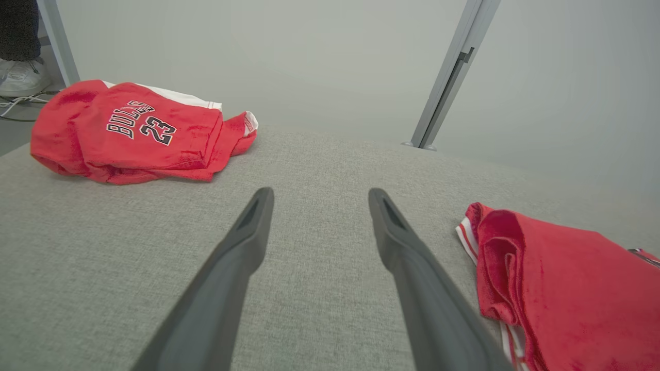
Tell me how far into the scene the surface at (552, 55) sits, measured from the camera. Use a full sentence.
The z-distance from the camera to the surface at (552, 55) is 561 mm.
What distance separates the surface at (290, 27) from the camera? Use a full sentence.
From the lens, the surface at (290, 27) is about 580 mm away.
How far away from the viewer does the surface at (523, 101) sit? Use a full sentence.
Along the camera's viewing axis, the surface at (523, 101) is 630 mm out.
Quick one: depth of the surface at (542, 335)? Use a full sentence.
The camera is separated from the surface at (542, 335) by 159 mm.
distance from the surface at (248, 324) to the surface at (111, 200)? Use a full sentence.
The surface at (111, 200) lies at a distance from the surface at (248, 324) of about 173 mm.
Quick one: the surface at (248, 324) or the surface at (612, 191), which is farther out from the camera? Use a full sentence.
Of the surface at (612, 191) and the surface at (248, 324), the more remote from the camera is the surface at (612, 191).
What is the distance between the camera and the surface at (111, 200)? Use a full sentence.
Looking through the camera, the surface at (111, 200) is about 220 mm away.
